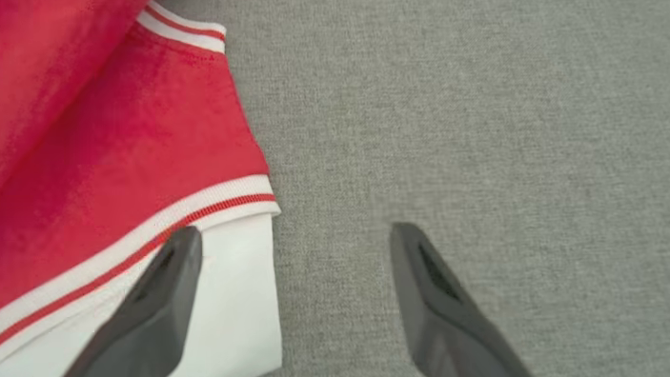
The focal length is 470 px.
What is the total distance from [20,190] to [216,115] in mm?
77

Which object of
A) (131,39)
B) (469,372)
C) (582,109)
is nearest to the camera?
(469,372)

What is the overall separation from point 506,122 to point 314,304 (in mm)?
112

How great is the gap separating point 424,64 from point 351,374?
13.6 cm

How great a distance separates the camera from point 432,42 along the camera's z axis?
223mm

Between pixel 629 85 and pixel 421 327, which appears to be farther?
pixel 629 85

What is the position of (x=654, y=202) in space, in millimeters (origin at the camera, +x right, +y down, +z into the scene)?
(125, 6, 199)

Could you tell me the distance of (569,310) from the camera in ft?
0.572

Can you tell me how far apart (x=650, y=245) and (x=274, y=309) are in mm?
144

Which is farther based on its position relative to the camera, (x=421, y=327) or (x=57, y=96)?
(x=57, y=96)

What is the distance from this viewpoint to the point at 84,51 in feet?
0.506

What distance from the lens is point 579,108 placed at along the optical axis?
215mm

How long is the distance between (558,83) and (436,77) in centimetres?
5.4

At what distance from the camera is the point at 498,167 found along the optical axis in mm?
196

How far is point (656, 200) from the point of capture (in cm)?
19.9

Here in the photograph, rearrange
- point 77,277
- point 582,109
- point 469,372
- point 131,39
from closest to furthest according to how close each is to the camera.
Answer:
point 469,372
point 77,277
point 131,39
point 582,109

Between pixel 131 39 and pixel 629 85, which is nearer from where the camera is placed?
pixel 131 39

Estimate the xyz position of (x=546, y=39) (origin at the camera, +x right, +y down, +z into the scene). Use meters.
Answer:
(0.097, -0.069, 0.232)

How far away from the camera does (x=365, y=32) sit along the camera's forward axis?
22.2 centimetres

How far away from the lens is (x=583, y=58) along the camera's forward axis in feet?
0.752

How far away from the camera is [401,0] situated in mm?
234

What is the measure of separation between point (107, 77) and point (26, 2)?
0.041 metres

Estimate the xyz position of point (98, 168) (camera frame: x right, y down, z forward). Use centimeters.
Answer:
(-8.8, -0.7, 16.6)
